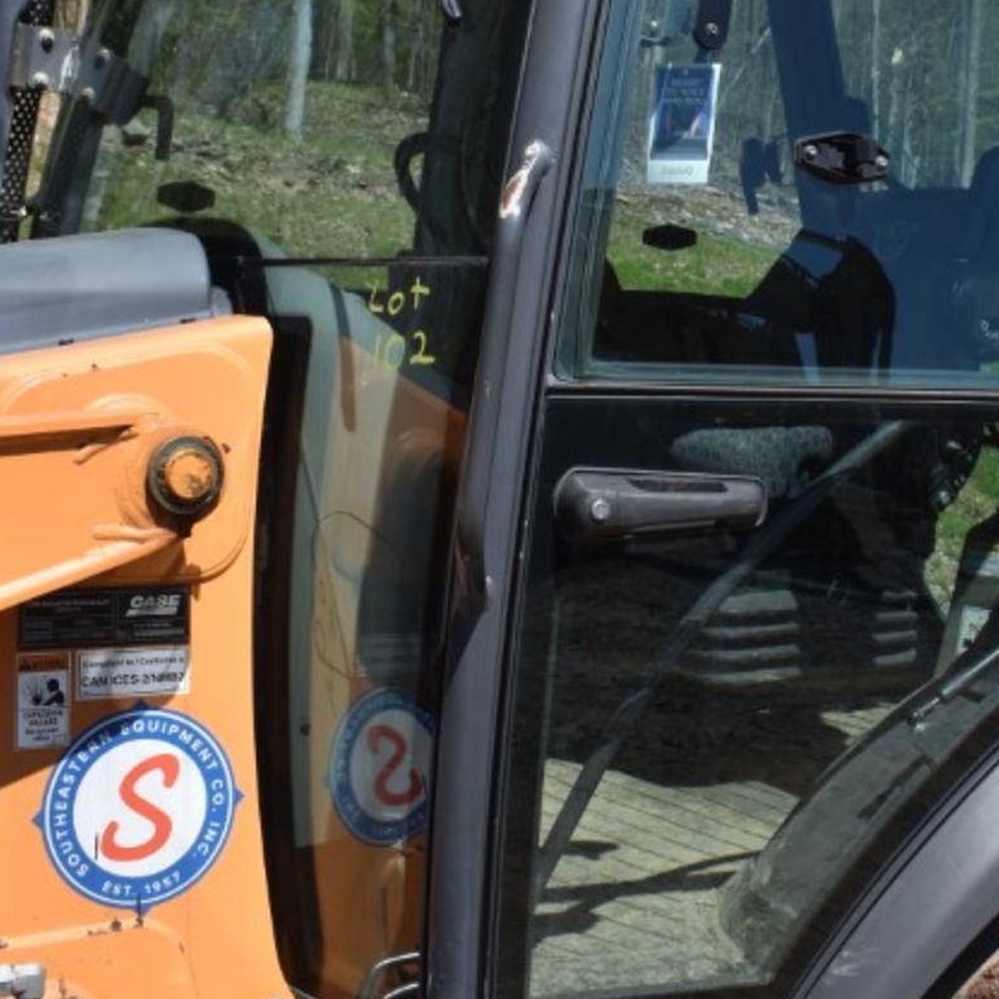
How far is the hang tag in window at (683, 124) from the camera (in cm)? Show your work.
Edges: (688, 63), (675, 186)
True size: about 14.2 cm
Apparent size = sqrt((688 - 675)^2 + (186 - 63)^2) = 124 px
Focal length: about 2020 px
Distance = focal length * true size / apparent size = 2020 * 14.2 / 124 = 231.3 cm
